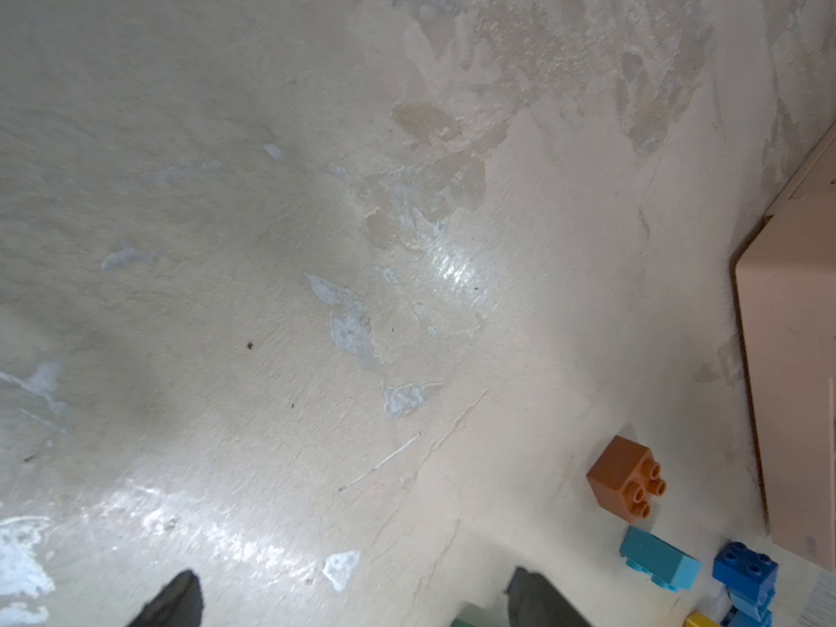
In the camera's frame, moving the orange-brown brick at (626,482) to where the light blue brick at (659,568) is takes 0.040 m right, 0.058 m down and 0.031 m forward.
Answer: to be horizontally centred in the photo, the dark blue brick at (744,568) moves left.
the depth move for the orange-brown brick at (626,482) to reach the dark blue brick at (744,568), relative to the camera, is farther
